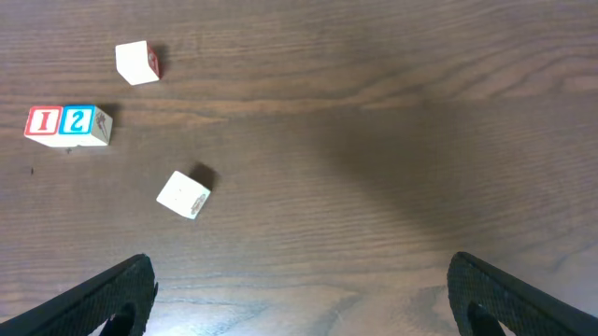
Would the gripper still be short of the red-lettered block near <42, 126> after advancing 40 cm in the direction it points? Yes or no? no
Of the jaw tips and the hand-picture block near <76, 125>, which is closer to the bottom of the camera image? The jaw tips are nearer the bottom of the camera image than the hand-picture block near <76, 125>.
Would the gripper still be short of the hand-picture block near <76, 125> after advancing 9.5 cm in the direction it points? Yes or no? yes
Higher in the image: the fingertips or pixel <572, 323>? In the image, the fingertips appear higher than pixel <572, 323>.
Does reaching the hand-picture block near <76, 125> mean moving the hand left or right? It's left for the hand-picture block near <76, 125>.
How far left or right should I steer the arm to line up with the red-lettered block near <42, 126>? For the red-lettered block near <42, 126>: 23.5 cm to the left.
